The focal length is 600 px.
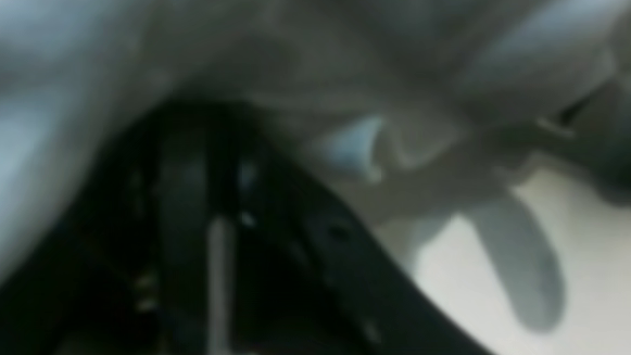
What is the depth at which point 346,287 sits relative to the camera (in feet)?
0.24

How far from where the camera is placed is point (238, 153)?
3.72 inches

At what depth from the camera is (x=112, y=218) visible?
8.1 centimetres

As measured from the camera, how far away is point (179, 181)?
88mm

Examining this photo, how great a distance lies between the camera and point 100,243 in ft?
0.25
